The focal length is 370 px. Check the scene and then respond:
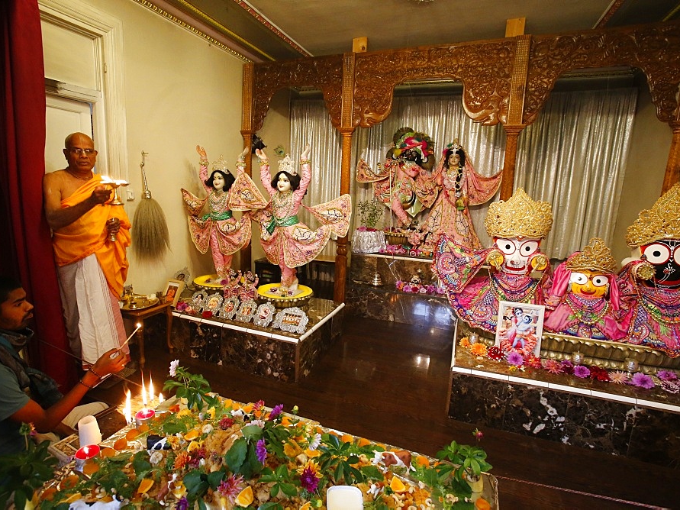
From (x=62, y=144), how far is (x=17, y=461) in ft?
9.04

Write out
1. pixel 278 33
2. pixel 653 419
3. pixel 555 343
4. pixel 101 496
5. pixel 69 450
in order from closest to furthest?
pixel 101 496
pixel 69 450
pixel 653 419
pixel 555 343
pixel 278 33

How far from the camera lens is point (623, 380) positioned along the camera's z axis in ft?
8.96

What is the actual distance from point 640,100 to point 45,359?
7.35 m

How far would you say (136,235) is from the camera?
3.68 meters

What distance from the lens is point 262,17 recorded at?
4195mm

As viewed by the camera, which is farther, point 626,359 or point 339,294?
point 339,294

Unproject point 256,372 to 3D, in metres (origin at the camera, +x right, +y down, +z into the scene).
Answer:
(-0.78, 1.09, 3.44)

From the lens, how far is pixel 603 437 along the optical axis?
261 centimetres

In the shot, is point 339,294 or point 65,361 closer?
point 65,361

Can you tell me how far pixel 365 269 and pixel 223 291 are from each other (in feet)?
6.95

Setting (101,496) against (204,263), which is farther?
(204,263)

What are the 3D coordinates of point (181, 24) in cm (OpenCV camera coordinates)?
(-177, -257, 405)

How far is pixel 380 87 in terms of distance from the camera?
14.5 feet

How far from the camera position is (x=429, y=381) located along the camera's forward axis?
340cm

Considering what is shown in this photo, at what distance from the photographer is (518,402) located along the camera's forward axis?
108 inches

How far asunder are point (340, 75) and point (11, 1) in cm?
317

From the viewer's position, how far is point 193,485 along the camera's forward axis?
1214 millimetres

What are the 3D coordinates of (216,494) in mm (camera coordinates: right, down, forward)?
(-417, 804, 1230)

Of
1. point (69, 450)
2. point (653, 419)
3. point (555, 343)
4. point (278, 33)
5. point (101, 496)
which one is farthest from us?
point (278, 33)

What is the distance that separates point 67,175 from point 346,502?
2.74 meters

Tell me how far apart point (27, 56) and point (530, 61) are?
4.35 meters

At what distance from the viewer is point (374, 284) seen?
5.18 meters
